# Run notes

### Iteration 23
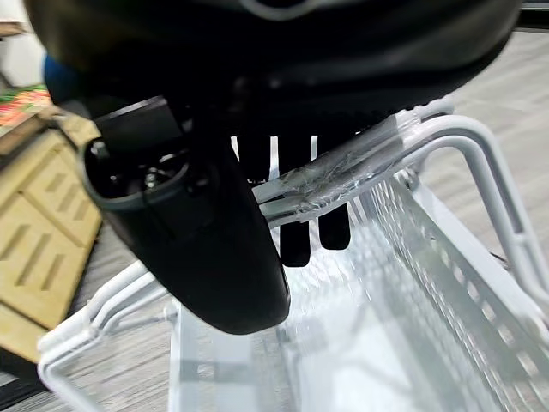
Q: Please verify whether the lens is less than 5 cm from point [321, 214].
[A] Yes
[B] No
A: B
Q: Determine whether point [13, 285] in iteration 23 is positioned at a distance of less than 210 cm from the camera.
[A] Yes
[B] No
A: A

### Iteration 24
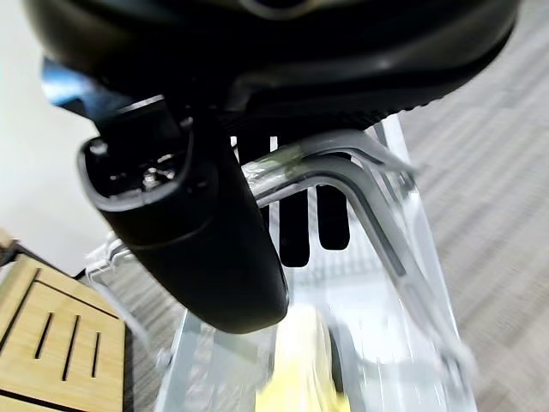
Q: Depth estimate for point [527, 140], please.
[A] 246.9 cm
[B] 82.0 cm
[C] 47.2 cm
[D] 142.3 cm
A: B
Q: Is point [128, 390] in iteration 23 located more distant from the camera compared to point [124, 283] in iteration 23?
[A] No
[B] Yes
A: B
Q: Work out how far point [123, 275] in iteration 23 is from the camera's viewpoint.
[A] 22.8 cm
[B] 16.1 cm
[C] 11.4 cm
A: C
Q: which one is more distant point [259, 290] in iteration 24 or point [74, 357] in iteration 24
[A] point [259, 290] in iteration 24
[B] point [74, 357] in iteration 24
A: B
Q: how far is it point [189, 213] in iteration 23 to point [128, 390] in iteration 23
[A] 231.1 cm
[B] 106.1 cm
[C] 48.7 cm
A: B
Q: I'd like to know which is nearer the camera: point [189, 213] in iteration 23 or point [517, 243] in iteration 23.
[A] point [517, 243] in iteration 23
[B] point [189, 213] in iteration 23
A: B
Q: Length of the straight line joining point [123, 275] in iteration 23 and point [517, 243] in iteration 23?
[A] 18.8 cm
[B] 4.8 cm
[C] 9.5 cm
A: A
